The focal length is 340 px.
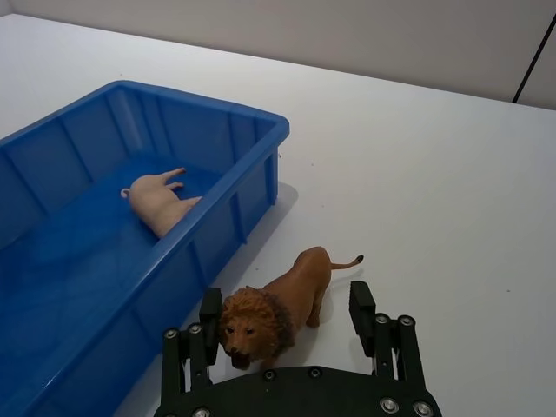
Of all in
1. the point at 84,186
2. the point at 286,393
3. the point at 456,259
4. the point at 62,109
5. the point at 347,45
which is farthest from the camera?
the point at 347,45

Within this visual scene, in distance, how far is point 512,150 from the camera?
1.115 feet

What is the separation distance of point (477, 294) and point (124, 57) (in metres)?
0.573

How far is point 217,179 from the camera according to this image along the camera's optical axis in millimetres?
313

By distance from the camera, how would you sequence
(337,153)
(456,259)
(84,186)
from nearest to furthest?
(456,259) → (84,186) → (337,153)

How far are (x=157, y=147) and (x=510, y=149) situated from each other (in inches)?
13.87

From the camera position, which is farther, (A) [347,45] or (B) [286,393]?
(A) [347,45]

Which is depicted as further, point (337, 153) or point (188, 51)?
point (188, 51)

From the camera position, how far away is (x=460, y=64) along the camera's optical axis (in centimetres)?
41.7

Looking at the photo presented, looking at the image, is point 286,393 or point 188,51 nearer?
point 286,393

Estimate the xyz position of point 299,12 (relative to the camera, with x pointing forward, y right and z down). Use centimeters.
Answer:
(46.7, 3.1, -27.0)

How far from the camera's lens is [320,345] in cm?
20.6

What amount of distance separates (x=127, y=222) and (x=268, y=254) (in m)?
0.118

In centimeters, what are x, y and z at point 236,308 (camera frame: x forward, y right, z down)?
(15.4, -1.8, 4.5)

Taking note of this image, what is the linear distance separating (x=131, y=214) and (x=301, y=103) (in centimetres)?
24.4

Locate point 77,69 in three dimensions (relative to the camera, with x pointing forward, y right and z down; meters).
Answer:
(0.514, -0.301, -0.211)

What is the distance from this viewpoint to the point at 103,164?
0.312 metres

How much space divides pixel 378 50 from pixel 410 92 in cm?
7.4

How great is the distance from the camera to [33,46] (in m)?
0.589

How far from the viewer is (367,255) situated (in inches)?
9.93

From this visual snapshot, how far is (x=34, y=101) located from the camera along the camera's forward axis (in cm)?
44.8

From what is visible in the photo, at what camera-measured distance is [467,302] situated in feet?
0.731

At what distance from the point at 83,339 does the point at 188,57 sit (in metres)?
0.493
